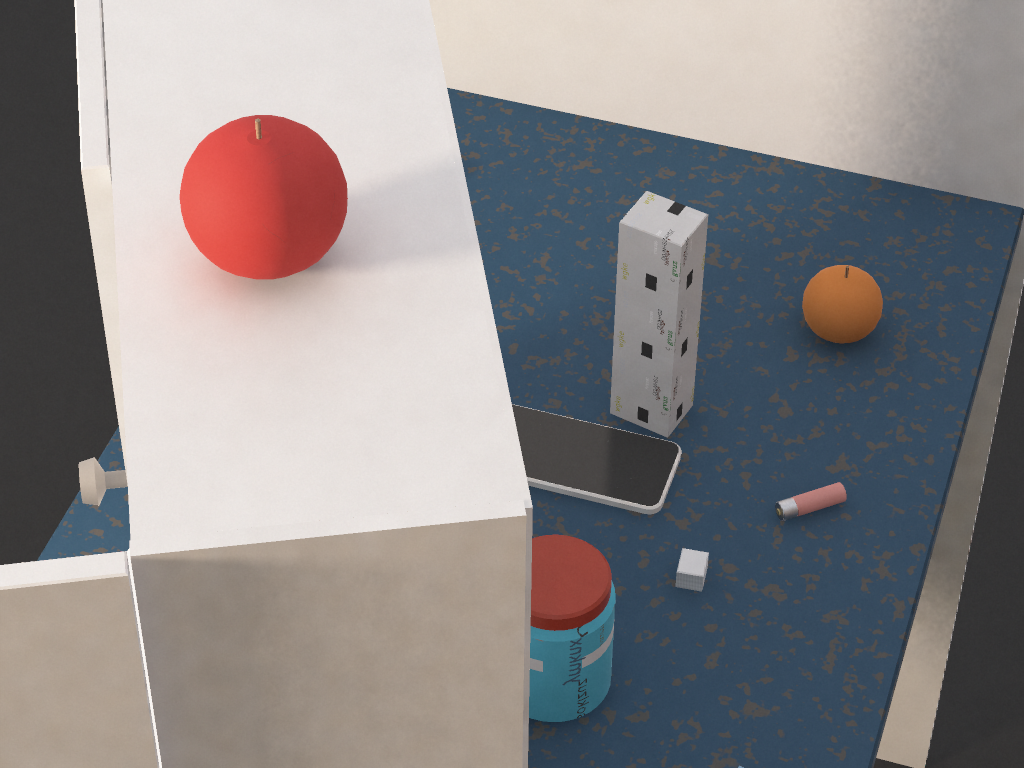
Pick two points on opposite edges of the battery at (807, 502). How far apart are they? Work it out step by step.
Actual size ≈ 5.2 cm
Endpoints: (776, 512), (844, 491)
Size in pixels = √((844 - 776)² + (512 - 491)²) = 71 px
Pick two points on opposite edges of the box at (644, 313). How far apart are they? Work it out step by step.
Actual size ≈ 6.0 cm
Endpoints: (615, 311), (699, 317)
Size in pixels = √((699 - 615)² + (317 - 311)²) = 84 px
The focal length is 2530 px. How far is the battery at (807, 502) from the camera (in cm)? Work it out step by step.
Distance from the camera = focal length × actual size / size in pixels = 2530 × 5.2 / 71 = 185.3 cm
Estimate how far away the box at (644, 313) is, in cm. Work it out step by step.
Distance from the camera = focal length × actual size / size in pixels = 2530 × 6.0 / 84 = 180.7 cm
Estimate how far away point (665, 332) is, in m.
1.773
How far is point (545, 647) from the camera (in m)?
1.598
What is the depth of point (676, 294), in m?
1.742
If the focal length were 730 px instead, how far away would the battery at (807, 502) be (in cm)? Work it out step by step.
Distance from the camera = focal length × actual size / size in pixels = 730 × 5.2 / 71 = 53.5 cm
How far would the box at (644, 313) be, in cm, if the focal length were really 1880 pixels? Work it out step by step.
Distance from the camera = focal length × actual size / size in pixels = 1880 × 6.0 / 84 = 134.3 cm
